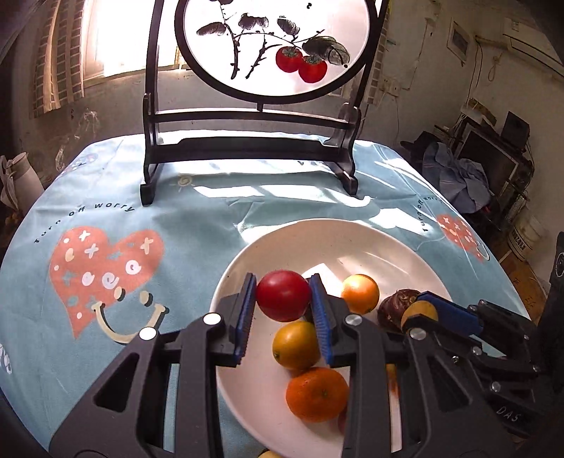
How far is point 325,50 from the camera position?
0.242 metres

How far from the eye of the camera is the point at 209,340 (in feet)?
0.221

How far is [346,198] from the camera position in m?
0.356

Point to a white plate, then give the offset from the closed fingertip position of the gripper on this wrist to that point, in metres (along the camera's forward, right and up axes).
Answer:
(317, 240), offset (0.111, 0.040, 0.016)

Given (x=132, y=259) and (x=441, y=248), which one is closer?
(x=132, y=259)

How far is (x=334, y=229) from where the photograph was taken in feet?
0.818

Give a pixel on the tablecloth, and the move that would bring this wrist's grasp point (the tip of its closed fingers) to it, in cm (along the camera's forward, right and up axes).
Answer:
[106, 268], offset (3.9, -18.6, -1.3)

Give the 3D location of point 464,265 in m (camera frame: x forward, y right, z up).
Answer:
(0.264, 0.308, -0.071)

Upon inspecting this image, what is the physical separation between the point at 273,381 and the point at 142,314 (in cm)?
12.7

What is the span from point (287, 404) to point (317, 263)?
0.489ft

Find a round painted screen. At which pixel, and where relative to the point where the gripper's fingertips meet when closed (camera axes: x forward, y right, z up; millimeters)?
[268, 46], offset (105, -20, 291)

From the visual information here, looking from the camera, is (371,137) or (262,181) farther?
(371,137)

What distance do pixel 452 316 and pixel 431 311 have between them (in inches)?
0.75

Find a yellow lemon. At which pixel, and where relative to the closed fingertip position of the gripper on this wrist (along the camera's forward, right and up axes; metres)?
[295,344], offset (0.002, 0.009, -0.048)

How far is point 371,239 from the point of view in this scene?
253 millimetres

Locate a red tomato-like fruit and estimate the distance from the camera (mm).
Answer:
(282,294), 105 mm

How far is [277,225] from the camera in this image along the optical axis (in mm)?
274

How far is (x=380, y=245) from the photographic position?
0.250 meters

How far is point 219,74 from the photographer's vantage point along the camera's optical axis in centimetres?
25.8

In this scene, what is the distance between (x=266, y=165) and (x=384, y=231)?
0.756 ft

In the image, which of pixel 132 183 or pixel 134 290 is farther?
pixel 132 183

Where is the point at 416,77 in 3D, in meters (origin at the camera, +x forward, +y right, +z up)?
(0.867, 0.788, 0.854)
